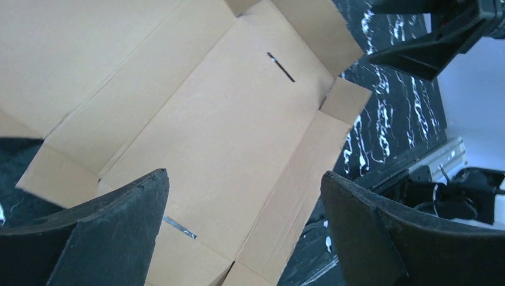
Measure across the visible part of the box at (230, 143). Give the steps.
Real size ≈ 35.7 cm
Edges: (44, 143), (342, 143)
Size in pixels = 342 - 44 = 298 px
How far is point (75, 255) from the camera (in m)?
0.070
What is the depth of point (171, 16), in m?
0.298
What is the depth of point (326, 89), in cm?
42.1
